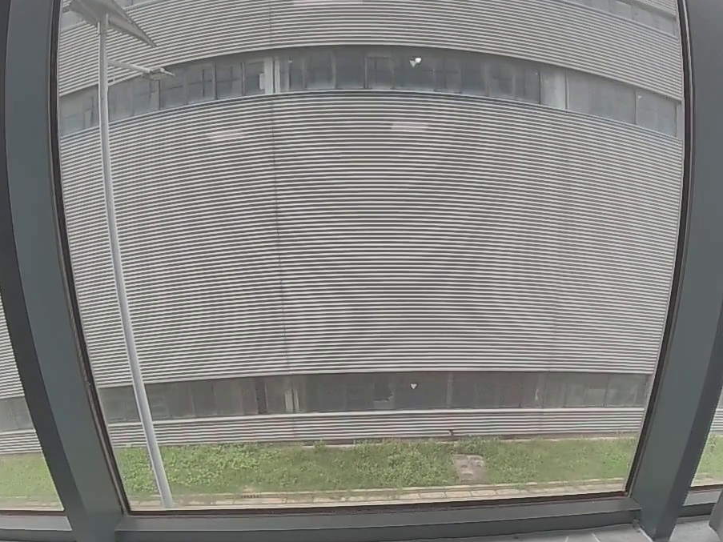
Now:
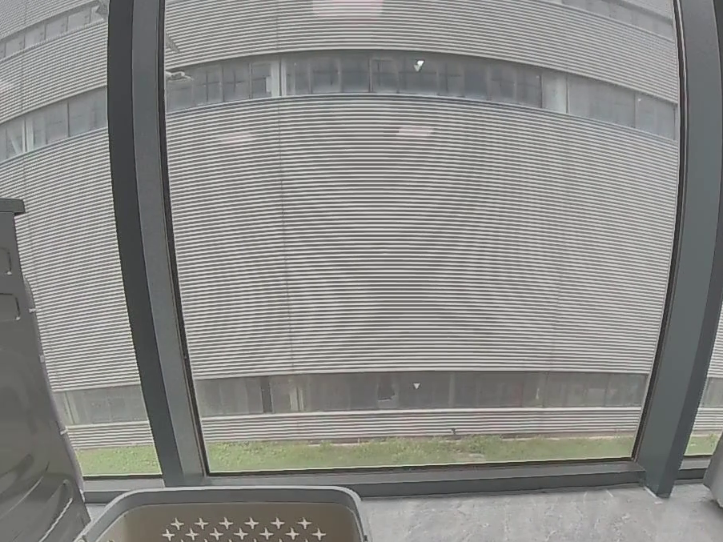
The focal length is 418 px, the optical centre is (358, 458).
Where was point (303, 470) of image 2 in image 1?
[231, 509]
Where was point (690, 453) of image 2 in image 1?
[699, 482]
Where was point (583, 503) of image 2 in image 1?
out of view
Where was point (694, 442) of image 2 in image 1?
[700, 473]
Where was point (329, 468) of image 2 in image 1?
[261, 507]
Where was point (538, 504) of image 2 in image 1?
out of view
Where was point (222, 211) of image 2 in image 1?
[118, 213]
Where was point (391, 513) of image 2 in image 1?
out of view
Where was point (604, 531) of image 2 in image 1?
out of view
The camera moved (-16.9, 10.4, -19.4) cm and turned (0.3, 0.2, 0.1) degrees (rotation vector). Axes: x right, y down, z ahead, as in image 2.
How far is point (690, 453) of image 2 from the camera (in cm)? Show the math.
In image 1: (699, 482)
Lens distortion: too large to triangulate
Estimated depth ≈ 122.9 cm
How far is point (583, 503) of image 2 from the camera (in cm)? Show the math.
In image 1: out of view, so can't triangulate
Estimated depth ≈ 115.1 cm
